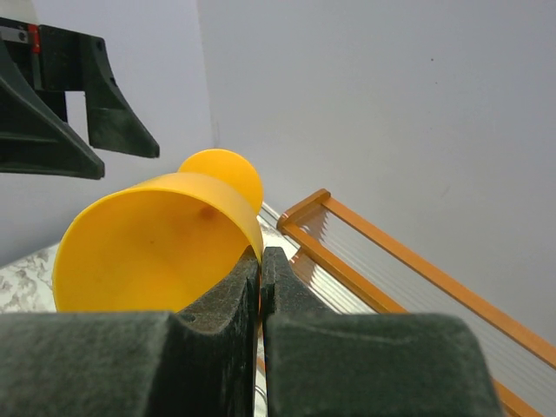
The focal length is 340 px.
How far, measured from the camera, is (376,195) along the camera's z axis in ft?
2.069

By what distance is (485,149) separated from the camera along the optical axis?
0.449 meters

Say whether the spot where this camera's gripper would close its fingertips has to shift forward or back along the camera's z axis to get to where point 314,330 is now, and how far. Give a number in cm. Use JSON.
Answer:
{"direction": "back", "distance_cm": 11.6}

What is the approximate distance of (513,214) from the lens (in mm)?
458

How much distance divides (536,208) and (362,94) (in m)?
0.295

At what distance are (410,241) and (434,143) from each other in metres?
0.196

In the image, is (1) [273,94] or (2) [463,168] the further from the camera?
(1) [273,94]

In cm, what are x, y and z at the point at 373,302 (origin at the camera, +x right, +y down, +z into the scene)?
(11.3, 11.2, 41.3)

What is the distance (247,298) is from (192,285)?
105mm

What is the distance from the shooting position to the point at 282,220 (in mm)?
485

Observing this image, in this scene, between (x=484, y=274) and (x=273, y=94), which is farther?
(x=273, y=94)

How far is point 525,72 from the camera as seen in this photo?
0.380 metres

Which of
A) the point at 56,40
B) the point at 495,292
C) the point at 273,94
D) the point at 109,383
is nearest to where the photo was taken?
the point at 109,383

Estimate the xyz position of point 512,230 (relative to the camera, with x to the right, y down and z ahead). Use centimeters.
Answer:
(32.3, 2.8, 46.8)

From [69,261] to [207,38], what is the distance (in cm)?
81.8

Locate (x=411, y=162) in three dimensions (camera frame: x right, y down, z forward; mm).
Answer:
(211, -75, 545)

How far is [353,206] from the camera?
2.273 feet

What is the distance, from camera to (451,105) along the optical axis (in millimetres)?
457

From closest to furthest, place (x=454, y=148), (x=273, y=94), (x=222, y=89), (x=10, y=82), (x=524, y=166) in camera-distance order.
(x=10, y=82), (x=524, y=166), (x=454, y=148), (x=273, y=94), (x=222, y=89)

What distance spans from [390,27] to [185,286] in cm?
46.2

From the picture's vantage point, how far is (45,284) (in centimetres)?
73.0

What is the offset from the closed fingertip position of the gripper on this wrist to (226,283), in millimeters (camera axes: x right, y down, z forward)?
(-9, 3, -49)

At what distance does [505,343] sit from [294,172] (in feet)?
1.698

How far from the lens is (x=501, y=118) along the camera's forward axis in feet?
1.372

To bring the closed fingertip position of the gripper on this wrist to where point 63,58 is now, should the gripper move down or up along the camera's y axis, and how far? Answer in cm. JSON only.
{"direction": "up", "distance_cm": 14.6}

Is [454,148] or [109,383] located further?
[454,148]

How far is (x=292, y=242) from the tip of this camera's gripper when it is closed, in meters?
0.720
